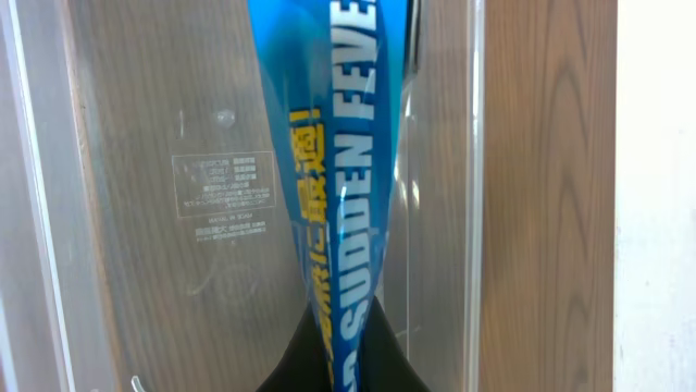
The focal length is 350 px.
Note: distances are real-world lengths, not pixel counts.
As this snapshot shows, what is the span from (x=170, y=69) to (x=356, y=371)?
151mm

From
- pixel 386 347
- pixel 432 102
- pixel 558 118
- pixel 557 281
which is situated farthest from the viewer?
pixel 557 281

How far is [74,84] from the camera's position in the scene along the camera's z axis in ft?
0.46

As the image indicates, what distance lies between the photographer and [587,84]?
0.35 metres

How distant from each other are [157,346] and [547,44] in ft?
1.20

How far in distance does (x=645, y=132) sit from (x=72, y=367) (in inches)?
19.58

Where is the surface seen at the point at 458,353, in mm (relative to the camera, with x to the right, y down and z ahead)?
(93, 130, 287)

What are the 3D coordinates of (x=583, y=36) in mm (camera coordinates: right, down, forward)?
(230, -152, 337)

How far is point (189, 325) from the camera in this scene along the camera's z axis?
6.83 inches

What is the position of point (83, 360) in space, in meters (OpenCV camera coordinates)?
(-0.114, 0.072, 0.152)

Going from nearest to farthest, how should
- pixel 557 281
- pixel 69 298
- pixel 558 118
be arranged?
pixel 69 298
pixel 558 118
pixel 557 281

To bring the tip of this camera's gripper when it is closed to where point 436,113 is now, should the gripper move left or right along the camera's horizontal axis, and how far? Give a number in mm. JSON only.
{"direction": "right", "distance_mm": 65}

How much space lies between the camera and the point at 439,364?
0.28 m

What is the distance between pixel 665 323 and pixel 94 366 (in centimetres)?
51.2

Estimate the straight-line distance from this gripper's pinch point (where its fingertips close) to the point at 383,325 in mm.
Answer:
23

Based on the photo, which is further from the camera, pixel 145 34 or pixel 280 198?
pixel 280 198

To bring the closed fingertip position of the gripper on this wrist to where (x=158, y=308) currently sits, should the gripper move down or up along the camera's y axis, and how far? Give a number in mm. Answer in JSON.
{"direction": "down", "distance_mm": 19}

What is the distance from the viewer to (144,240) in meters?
0.16

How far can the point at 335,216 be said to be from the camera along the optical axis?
64mm

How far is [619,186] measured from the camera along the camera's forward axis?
0.39 m

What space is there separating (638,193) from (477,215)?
0.755 ft

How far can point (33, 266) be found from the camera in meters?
0.14

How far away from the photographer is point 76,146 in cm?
14.3

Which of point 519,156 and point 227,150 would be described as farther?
point 519,156

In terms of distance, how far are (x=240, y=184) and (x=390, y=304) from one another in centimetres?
13.3

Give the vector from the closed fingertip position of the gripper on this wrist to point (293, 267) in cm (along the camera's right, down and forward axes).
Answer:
(-2.9, 0.6, 10.5)
